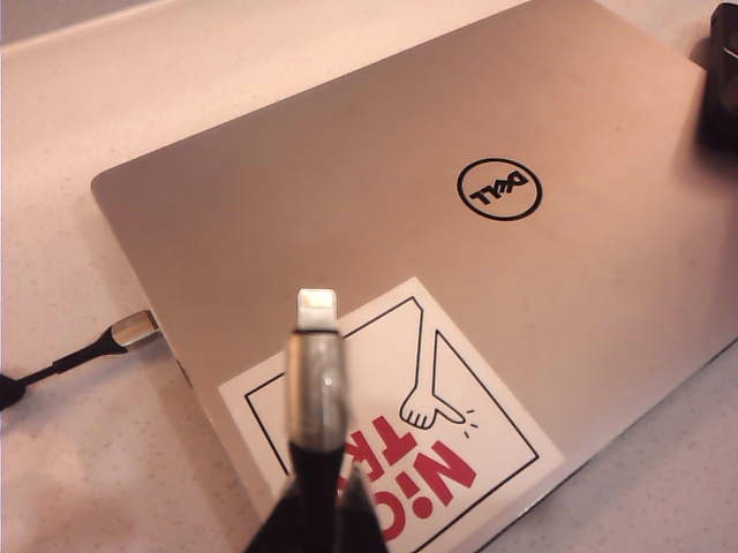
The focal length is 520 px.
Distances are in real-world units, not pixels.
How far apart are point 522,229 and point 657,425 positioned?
97 mm

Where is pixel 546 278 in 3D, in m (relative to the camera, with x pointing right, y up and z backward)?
(0.071, 0.000, -0.224)

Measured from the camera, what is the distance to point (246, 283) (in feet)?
0.719

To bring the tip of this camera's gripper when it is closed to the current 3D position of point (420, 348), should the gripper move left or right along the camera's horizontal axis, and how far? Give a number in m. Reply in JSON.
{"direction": "right", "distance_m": 0.025}

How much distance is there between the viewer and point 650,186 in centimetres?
25.3

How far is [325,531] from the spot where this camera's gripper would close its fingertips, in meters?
0.008

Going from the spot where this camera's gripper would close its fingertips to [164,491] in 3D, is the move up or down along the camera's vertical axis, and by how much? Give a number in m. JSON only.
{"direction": "down", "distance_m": 0.041}

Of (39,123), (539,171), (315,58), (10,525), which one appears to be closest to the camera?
(10,525)

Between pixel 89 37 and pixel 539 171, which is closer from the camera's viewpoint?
pixel 539 171

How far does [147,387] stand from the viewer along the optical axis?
0.216 metres

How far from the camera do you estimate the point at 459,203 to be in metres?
0.245

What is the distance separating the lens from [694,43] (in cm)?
35.6

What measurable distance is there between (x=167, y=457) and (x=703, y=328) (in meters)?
0.218

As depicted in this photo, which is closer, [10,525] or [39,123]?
[10,525]

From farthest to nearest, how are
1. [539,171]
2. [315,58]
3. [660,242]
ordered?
[315,58] → [539,171] → [660,242]

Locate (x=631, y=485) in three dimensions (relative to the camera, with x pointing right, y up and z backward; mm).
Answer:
(95, -79, -199)

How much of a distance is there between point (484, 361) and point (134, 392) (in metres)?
0.142

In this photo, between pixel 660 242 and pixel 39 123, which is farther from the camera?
pixel 39 123

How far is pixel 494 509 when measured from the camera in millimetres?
174

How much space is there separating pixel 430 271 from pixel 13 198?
0.713 ft

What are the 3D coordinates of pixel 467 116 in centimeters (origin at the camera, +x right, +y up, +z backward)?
(4.7, 8.5, -27.8)

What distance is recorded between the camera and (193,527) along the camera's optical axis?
0.188 m

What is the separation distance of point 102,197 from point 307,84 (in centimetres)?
14.2

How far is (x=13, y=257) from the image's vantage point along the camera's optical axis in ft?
0.819

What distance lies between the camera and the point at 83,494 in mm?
193

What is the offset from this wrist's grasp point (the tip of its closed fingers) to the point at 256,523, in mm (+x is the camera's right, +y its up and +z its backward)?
(-35, -51, -94)

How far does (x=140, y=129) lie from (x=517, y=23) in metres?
0.234
